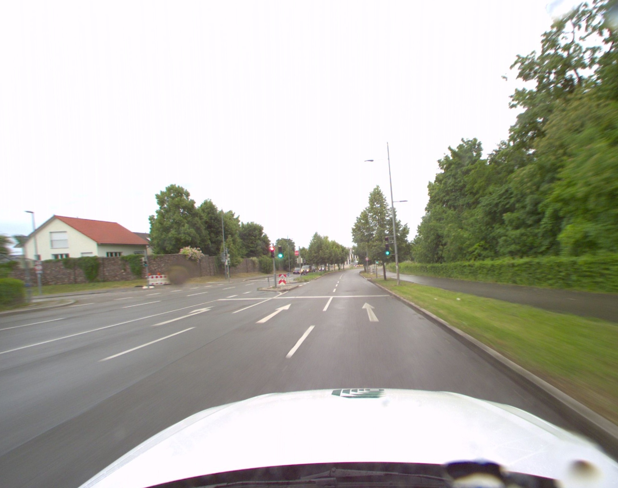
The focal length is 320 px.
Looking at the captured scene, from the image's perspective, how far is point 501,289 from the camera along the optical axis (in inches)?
475

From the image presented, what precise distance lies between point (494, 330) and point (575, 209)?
36.7ft

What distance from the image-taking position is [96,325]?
9850 millimetres

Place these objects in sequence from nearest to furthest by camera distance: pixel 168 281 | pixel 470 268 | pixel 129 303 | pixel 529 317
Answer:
pixel 529 317, pixel 129 303, pixel 470 268, pixel 168 281

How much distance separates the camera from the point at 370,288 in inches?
815

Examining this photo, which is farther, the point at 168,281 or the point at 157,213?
the point at 157,213

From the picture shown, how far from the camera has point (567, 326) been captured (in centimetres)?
493

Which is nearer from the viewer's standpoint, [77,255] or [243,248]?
[77,255]

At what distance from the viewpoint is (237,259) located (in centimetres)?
5235

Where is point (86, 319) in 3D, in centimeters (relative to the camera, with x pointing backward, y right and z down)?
(-1129, -700, 244)

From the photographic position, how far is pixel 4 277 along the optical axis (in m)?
16.4

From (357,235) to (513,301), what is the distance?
22.2 meters

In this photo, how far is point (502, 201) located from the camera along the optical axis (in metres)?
20.1

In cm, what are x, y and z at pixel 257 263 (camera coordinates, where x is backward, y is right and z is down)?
(-7072, -1032, 420)

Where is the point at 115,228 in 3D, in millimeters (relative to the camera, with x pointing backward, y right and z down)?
(-55165, -29528, -2207)

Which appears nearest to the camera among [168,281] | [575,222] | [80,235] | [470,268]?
[575,222]

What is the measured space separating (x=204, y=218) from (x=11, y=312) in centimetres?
4391

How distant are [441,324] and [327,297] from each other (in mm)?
8423

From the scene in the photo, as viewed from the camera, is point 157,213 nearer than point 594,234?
No

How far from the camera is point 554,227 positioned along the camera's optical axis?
15.4 meters

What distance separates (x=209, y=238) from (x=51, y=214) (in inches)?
775

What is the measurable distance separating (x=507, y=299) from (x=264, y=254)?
70708 millimetres

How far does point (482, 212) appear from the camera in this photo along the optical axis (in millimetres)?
21938
